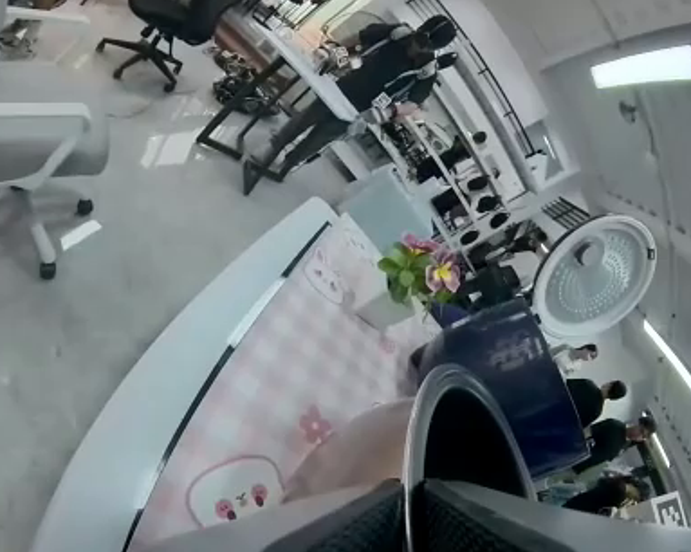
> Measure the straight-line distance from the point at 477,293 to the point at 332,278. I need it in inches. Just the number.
126.7
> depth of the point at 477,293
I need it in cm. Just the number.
316.5
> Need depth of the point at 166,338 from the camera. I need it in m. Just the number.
0.191
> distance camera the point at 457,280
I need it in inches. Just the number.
13.6
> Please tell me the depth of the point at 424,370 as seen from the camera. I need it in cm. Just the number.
36.9
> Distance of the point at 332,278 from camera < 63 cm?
yes
